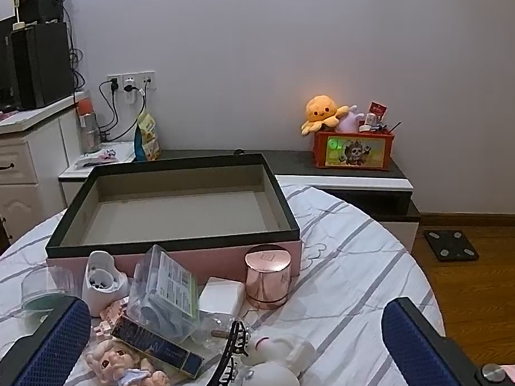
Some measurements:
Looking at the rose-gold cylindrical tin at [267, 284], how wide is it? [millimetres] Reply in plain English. The span of the rose-gold cylindrical tin at [267, 284] from edge to edge is 43 millimetres.
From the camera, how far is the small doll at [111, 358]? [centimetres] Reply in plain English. The camera is separated from the small doll at [111, 358] by 24.5 centimetres.
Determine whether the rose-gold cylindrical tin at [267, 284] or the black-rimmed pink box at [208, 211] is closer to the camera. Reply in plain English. Of the rose-gold cylindrical tin at [267, 284] and the black-rimmed pink box at [208, 211], the one in front from the camera's view is the rose-gold cylindrical tin.
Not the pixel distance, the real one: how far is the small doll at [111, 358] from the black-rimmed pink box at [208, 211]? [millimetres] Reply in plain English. The straight-line distance between the small doll at [111, 358] and the black-rimmed pink box at [208, 211] is 296 millimetres.
